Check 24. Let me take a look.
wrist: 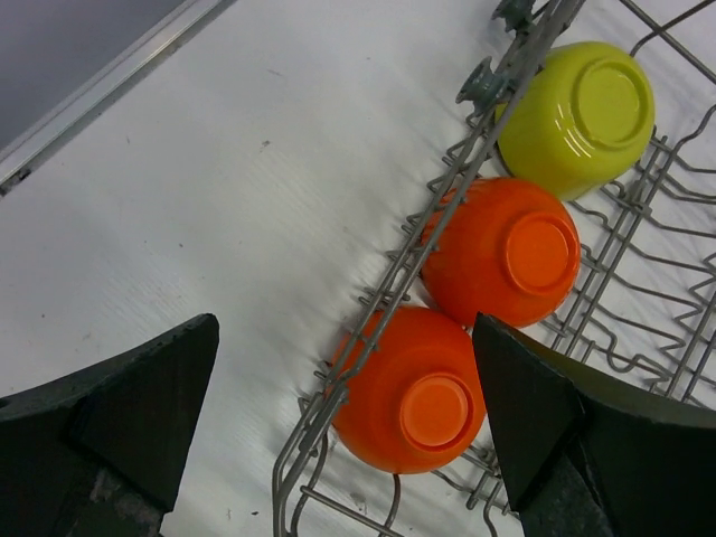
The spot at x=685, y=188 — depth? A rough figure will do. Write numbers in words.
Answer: fourteen inches
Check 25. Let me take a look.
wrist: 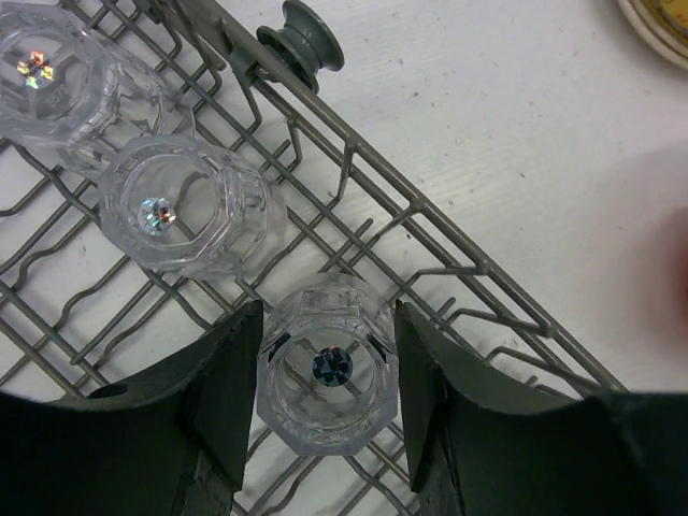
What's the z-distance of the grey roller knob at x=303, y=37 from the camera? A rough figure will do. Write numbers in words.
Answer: six inches
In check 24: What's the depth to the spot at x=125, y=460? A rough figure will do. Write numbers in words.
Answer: four inches
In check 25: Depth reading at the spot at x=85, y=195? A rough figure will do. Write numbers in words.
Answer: eight inches
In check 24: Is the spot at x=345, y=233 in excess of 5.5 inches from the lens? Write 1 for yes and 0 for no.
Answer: 1
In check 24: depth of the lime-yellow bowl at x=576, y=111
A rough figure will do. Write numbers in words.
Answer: eleven inches
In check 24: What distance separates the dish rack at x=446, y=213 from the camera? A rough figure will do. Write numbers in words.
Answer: nine inches
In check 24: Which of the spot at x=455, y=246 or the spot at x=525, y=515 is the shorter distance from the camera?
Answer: the spot at x=525, y=515
